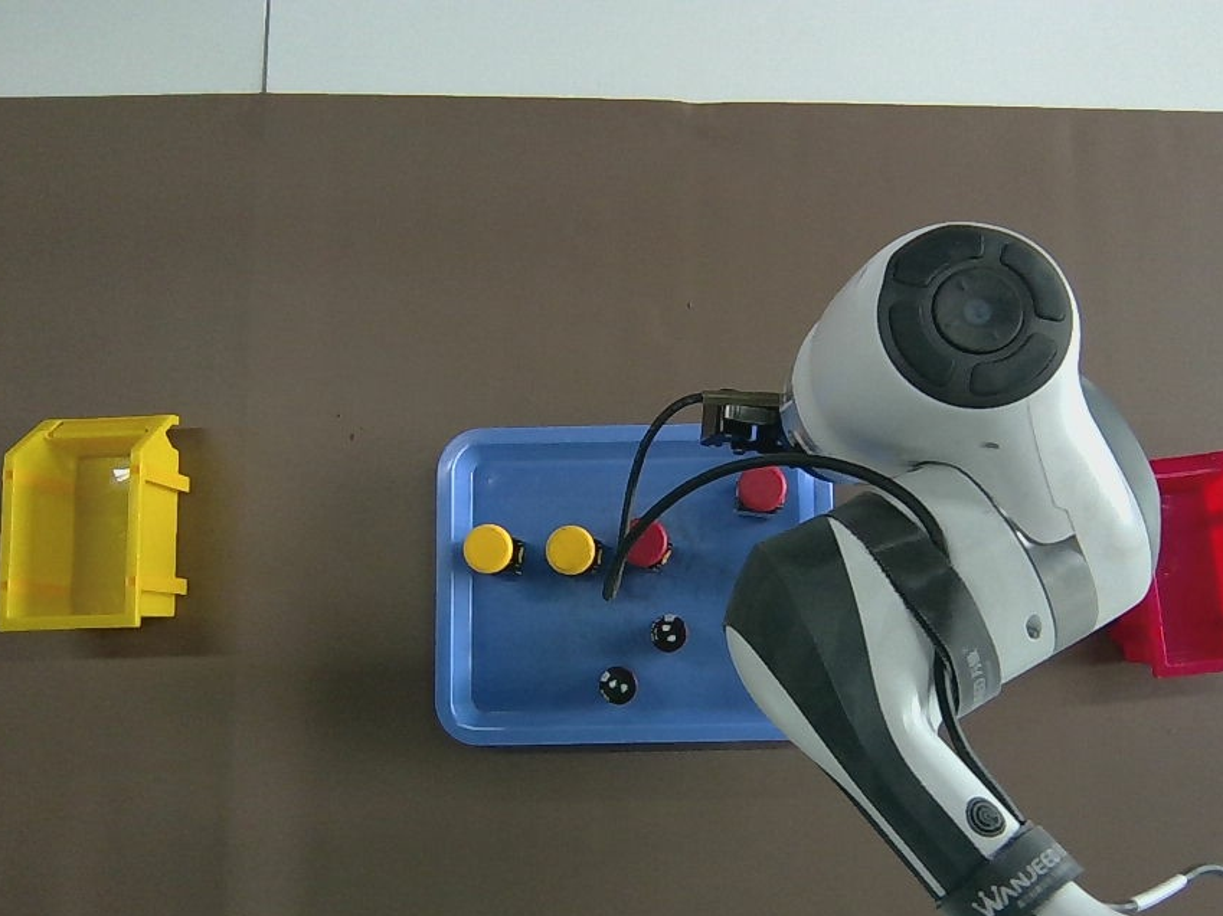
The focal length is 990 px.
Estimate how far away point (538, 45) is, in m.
0.913
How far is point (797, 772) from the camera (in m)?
0.837
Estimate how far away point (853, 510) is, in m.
0.391
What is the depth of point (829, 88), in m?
0.906
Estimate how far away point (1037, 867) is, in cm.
33.3
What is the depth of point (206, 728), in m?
0.834
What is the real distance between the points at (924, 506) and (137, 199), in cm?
82.0
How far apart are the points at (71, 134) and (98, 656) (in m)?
0.474
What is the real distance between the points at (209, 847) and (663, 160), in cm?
70.7
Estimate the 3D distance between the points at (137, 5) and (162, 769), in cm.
69.8
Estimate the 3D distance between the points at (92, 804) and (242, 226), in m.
0.512
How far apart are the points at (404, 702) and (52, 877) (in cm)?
31.8
